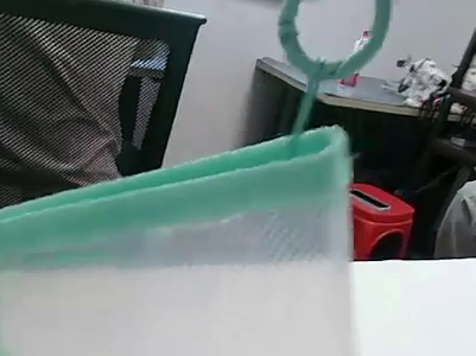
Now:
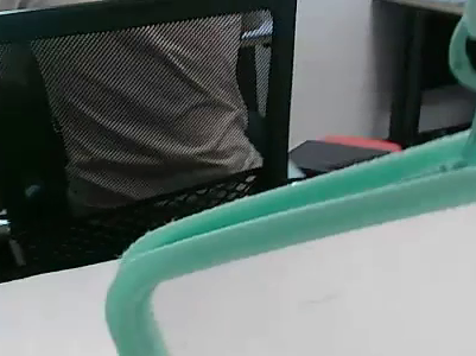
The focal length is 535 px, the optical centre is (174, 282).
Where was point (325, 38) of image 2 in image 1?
[209, 87]
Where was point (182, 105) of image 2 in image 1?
[56, 114]
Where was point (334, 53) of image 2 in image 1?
[214, 103]
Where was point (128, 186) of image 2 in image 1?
out of view
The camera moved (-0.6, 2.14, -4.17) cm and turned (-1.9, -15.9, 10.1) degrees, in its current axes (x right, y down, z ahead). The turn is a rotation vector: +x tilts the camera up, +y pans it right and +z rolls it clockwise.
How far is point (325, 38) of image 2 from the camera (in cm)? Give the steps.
Same point in image 1: (209, 87)
Lens distortion: small
Corrected for the turn = (209, 87) rotated by (1.9, 15.9, -10.1) degrees = (326, 39)
Parallax in x = 326 - 325 = 1 px, too small to triangulate
Estimated depth ≈ 211.5 cm
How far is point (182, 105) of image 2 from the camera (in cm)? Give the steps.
Same point in image 1: (56, 114)
Lens distortion: small
Corrected for the turn = (56, 114) rotated by (1.9, 15.9, -10.1) degrees = (177, 110)
Parallax in x = 177 - 182 = -5 px, too small to triangulate
Estimated depth ≈ 74.7 cm
